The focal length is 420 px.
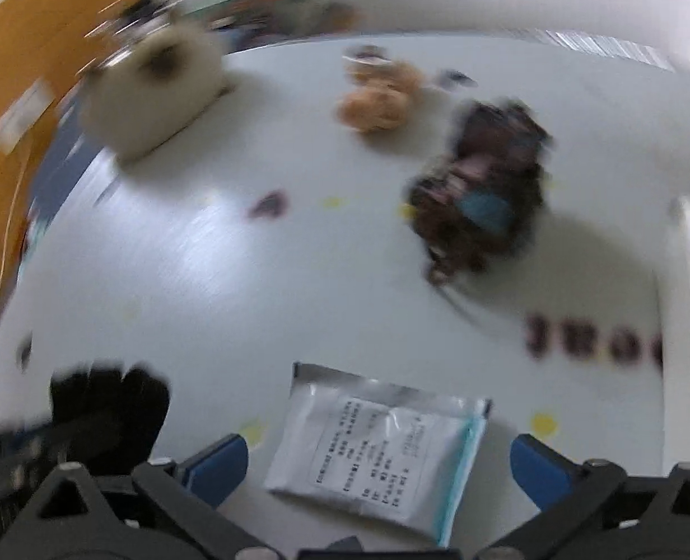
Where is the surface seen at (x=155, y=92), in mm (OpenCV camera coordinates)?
(-189, -191, 356)

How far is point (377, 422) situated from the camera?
19.3 cm

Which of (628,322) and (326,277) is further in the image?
(326,277)

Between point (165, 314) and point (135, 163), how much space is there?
223 mm

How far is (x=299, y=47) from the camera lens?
444 millimetres

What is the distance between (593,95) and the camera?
29.0 centimetres

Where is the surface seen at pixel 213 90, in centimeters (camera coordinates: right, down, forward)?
(-14.6, -21.0, 40.8)

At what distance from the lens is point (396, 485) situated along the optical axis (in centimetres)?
17.4

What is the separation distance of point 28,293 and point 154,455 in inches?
10.69

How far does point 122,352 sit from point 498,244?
0.822 ft

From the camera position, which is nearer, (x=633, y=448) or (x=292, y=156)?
(x=633, y=448)

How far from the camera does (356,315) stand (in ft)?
0.750

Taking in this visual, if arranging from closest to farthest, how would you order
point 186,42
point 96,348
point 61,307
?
1. point 96,348
2. point 61,307
3. point 186,42

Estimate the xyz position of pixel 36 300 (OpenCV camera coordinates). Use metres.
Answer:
(-0.309, 0.008, 0.333)

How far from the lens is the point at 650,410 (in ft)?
0.514

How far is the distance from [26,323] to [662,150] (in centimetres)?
57.8

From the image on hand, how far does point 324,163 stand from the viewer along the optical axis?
0.306m

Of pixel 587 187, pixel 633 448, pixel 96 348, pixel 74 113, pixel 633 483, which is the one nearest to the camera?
pixel 633 483

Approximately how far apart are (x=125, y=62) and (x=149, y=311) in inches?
10.38

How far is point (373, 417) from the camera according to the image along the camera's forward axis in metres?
0.195

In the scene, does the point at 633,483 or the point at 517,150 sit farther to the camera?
the point at 517,150

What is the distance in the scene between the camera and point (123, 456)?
0.566 feet

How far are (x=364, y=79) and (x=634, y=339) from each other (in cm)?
27.1
